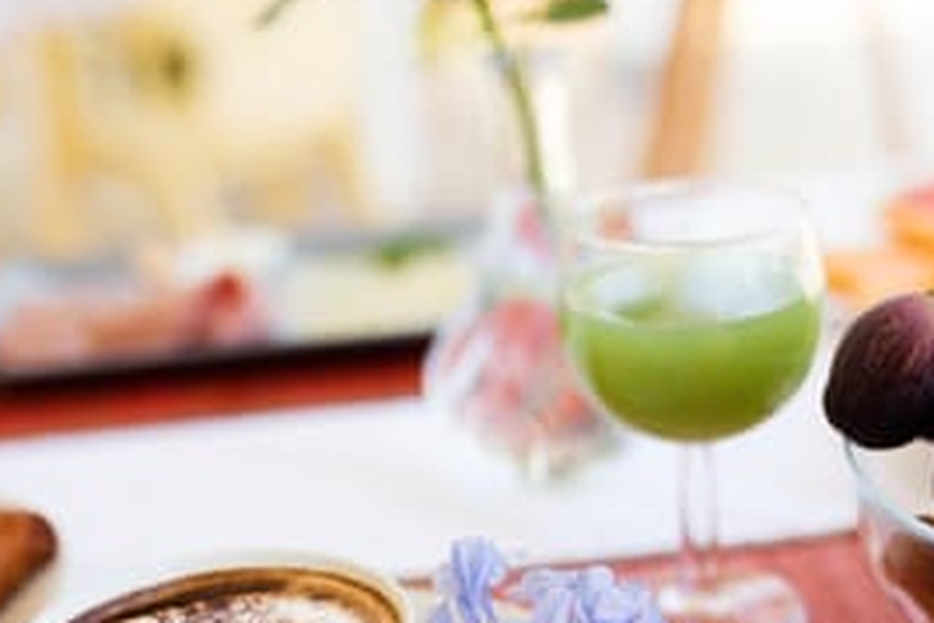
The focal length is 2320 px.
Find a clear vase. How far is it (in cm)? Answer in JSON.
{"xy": [515, 351], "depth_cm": 82.2}
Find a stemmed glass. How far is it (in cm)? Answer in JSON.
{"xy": [697, 365], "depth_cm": 68.0}
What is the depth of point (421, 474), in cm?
82.7
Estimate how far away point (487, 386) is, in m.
0.823
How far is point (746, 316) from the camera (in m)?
0.678
